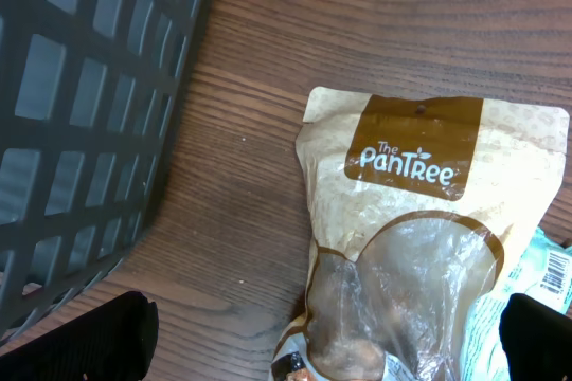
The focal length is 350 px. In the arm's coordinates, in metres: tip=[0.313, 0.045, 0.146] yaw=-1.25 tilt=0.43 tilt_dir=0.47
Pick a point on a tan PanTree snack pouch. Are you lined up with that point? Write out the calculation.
Tan PanTree snack pouch: at (434, 170)
Where the gripper would land: (327, 242)
Error right in the picture ≈ 0.060 m
Error up in the picture ≈ 0.043 m
Picture right, in the arm's axes = (cos(yaw), sin(yaw)) = (cos(-1.25), sin(-1.25)) = (0.315, -0.949)
Picture up, in the arm's axes = (-sin(yaw), cos(yaw)) = (0.949, 0.315)
Move = error right × picture right + error up × picture up = 0.060 × (0.315, -0.949) + 0.043 × (0.949, 0.315) = (0.060, -0.043) m
Goal = tip + move = (0.313, 0.045) + (0.060, -0.043) = (0.373, 0.002) m
Distance to move = √(0.060² + (-0.043)²) = 0.074 m
Lined up (within 0.02 m)? 0.074 ≥ 0.02, so no
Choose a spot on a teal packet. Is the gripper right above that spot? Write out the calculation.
Teal packet: at (547, 275)
Where the gripper would land: (327, 242)
Error right in the picture ≈ 0.139 m
Error up in the picture ≈ -0.021 m
Picture right, in the arm's axes = (cos(yaw), sin(yaw)) = (cos(-1.25), sin(-1.25)) = (0.315, -0.949)
Picture up, in the arm's axes = (-sin(yaw), cos(yaw)) = (0.949, 0.315)
Move = error right × picture right + error up × picture up = 0.139 × (0.315, -0.949) + (-0.021) × (0.949, 0.315) = (0.024, -0.139) m
Goal = tip + move = (0.313, 0.045) + (0.024, -0.139) = (0.337, -0.094) m
Distance to move = √(0.024² + (-0.139)²) = 0.141 m
Lined up (within 0.02 m)? 0.141 ≥ 0.02, so no
